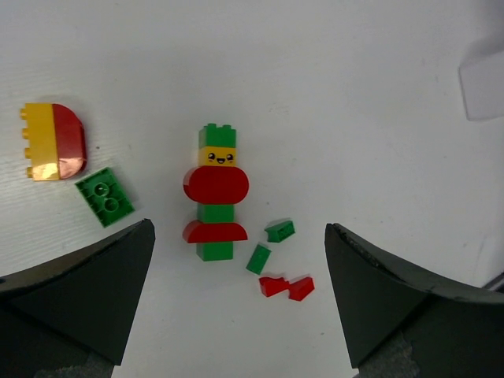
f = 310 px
I need to move sideways to line up with the yellow brick at <39, 131>, and the move is 0.17 m left.
Moving straight along its axis, the tool tip reaches the level of the yellow brick at <39, 131> after 0.11 m.
